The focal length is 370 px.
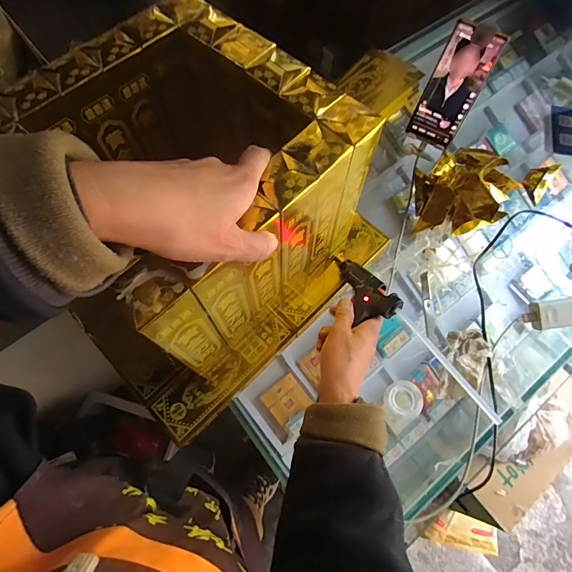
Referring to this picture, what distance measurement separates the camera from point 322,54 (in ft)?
4.152

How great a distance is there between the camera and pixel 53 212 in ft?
0.526

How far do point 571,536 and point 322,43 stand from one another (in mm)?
1763

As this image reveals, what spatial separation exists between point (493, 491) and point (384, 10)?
1.194m

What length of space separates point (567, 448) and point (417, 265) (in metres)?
0.462

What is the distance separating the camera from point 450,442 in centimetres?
63.6

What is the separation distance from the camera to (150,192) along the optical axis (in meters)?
0.196

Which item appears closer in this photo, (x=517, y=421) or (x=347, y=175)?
(x=347, y=175)

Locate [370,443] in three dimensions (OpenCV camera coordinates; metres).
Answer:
(0.078, 0.145, 0.337)

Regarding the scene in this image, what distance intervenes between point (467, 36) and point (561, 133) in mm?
304

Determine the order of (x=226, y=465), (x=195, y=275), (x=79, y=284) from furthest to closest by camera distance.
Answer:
(x=226, y=465) → (x=195, y=275) → (x=79, y=284)

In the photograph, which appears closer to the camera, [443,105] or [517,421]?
[443,105]

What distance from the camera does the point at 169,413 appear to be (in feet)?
1.442

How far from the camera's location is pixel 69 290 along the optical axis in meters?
0.191

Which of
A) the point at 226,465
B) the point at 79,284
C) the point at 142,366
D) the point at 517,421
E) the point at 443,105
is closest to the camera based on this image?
the point at 79,284

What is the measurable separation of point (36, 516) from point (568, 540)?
1.477m

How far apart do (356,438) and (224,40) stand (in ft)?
1.270

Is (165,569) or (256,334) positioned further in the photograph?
(256,334)

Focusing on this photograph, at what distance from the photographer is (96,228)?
0.182 m

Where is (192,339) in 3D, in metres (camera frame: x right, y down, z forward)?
(-0.080, 0.046, 0.316)

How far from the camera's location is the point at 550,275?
0.762m

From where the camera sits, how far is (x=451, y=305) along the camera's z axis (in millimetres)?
681

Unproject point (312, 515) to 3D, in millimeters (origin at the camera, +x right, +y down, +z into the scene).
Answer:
(24, 201, 320)
